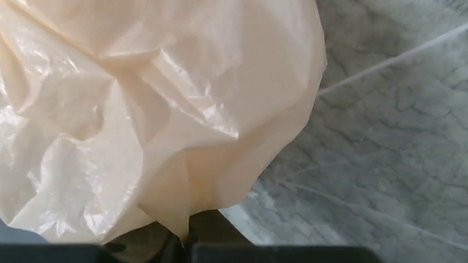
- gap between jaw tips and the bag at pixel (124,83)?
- 70 millimeters, roughly.
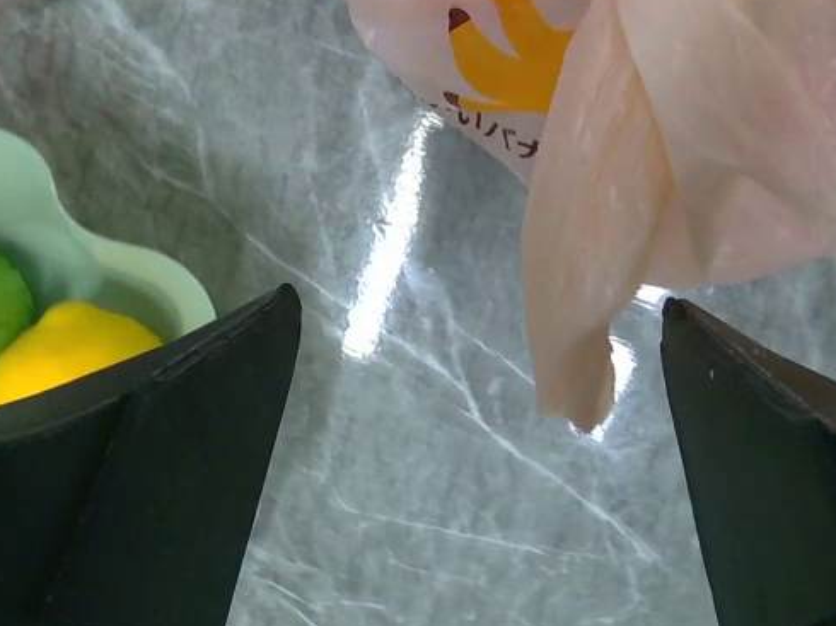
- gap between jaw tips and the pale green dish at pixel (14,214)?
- 214 millimeters, roughly.
